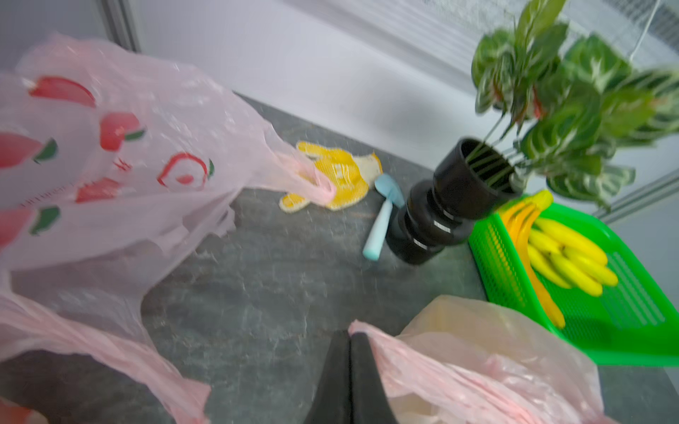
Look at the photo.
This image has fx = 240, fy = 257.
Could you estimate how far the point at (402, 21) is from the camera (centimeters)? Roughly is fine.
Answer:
Around 40 cm.
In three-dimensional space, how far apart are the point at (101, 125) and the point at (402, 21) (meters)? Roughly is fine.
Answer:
Around 0.45 m.
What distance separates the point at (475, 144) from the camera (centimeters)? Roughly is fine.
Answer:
Around 30 cm.
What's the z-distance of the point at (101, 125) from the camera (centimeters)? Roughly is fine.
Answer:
Around 29 cm.
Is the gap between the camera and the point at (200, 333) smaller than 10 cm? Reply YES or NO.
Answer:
NO.
